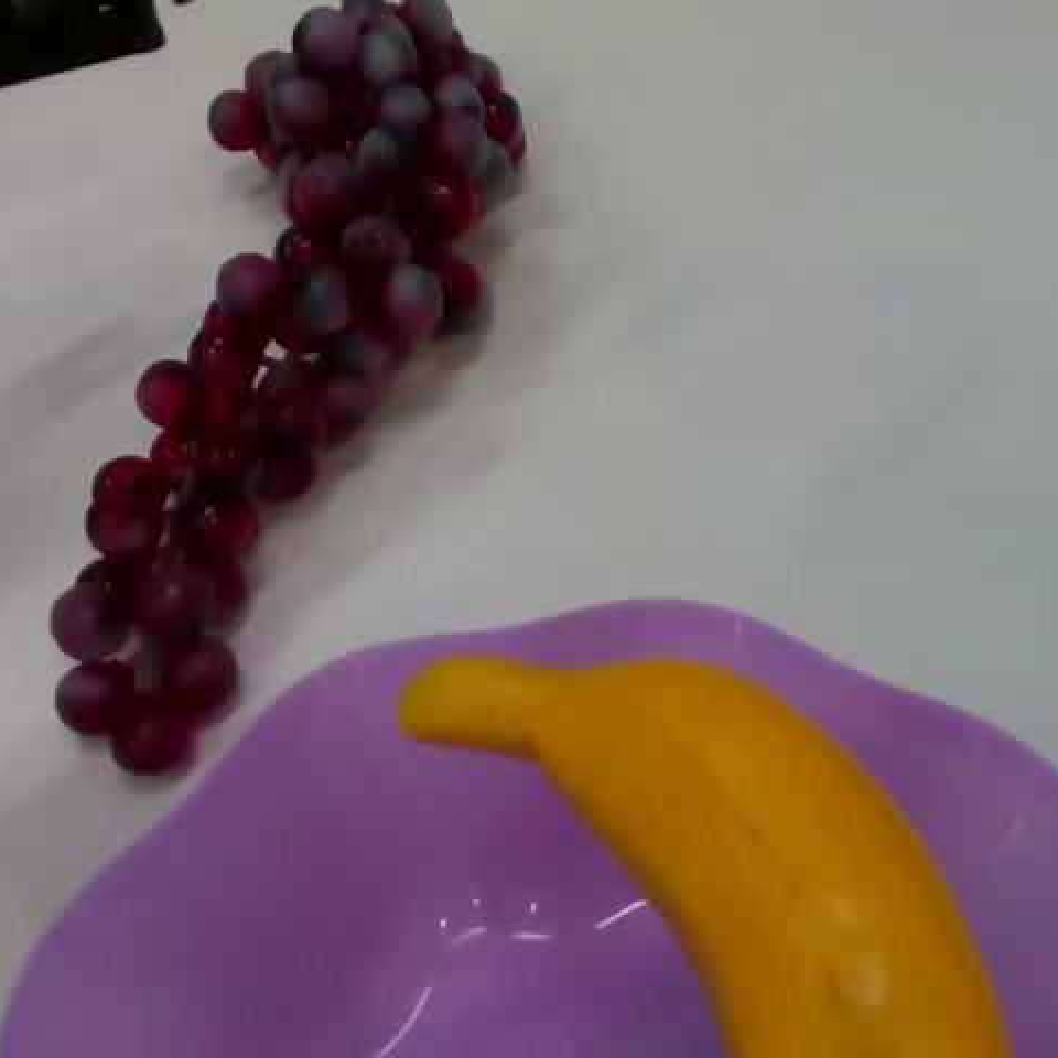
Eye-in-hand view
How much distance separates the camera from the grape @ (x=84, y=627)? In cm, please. around 31.8 cm
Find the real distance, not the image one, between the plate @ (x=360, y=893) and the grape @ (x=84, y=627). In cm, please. around 9.9 cm
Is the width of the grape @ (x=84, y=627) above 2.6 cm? no
